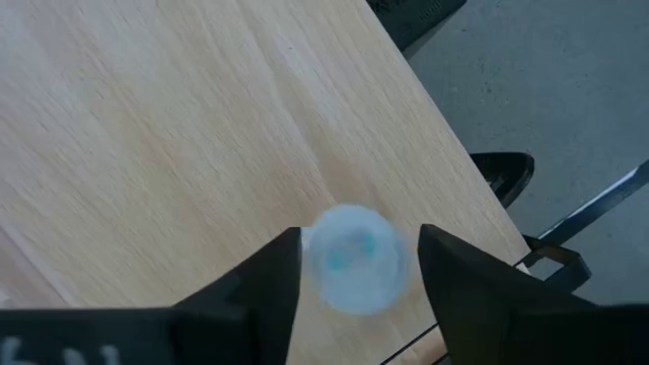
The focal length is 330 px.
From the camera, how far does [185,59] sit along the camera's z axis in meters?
0.15

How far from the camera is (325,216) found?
0.16 m

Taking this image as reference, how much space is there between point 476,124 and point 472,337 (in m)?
1.19

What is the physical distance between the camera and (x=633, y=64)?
115.8 centimetres

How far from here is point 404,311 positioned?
0.17 metres

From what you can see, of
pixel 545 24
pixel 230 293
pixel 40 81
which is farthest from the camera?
pixel 545 24

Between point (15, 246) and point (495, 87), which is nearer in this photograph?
point (15, 246)

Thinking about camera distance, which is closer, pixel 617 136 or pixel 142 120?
pixel 142 120

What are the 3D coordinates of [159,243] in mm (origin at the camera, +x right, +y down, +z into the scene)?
(-82, 27, 158)

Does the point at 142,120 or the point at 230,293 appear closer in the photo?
the point at 230,293

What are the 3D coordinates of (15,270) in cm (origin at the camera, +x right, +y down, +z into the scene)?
(-14.8, 3.9, 15.4)

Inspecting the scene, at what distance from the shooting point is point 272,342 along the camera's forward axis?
0.07m

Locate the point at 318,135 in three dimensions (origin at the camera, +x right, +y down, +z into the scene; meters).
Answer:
(-0.005, -0.026, 0.160)

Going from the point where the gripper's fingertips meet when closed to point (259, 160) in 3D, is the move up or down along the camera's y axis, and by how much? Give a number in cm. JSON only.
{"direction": "up", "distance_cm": 3.2}

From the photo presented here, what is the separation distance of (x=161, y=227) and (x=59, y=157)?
0.06 metres

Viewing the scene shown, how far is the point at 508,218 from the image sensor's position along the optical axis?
0.17 meters

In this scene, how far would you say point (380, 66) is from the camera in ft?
0.53

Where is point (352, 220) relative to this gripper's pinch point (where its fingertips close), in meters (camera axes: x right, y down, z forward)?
(0.001, -0.003, 0.048)

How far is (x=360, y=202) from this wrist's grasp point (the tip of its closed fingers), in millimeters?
56

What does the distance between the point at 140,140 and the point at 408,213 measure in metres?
0.13

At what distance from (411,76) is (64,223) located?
0.18 m

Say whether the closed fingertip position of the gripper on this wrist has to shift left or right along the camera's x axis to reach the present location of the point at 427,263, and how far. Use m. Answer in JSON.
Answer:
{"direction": "right", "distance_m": 0.018}

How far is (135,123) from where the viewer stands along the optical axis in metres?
0.15

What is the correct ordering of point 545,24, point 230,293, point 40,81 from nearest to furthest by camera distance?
point 230,293 → point 40,81 → point 545,24

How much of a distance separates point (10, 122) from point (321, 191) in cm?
14.6

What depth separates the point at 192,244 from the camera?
6.26 inches

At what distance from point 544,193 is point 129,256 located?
1330 millimetres
